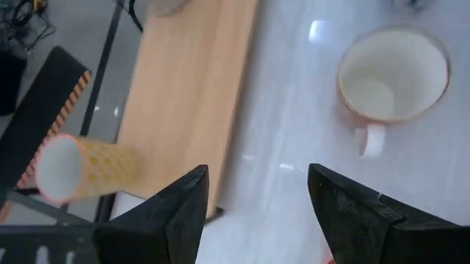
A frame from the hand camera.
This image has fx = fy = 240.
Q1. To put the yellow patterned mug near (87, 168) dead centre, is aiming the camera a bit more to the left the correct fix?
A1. yes

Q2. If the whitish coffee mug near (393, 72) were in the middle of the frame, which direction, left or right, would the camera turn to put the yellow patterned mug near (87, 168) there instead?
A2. left

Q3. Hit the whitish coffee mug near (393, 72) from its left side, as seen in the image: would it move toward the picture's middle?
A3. no

